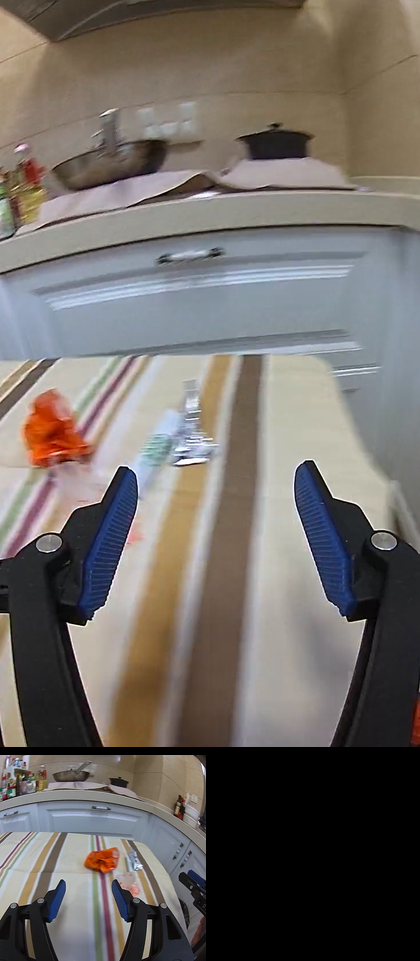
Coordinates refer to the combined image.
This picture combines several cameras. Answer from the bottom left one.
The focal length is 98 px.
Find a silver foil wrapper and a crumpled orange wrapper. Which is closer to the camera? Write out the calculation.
Silver foil wrapper: pixel (134, 860), depth ≈ 27.2 cm
Crumpled orange wrapper: pixel (102, 861), depth ≈ 22.6 cm
Depths: 22.6 < 27.2
Closer to the camera: crumpled orange wrapper
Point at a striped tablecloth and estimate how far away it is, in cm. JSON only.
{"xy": [25, 866], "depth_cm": 23.3}
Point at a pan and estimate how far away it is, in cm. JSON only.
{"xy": [71, 775], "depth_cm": 51.6}
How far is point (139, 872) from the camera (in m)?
0.256
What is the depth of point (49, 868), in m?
0.239
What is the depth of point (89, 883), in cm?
21.5
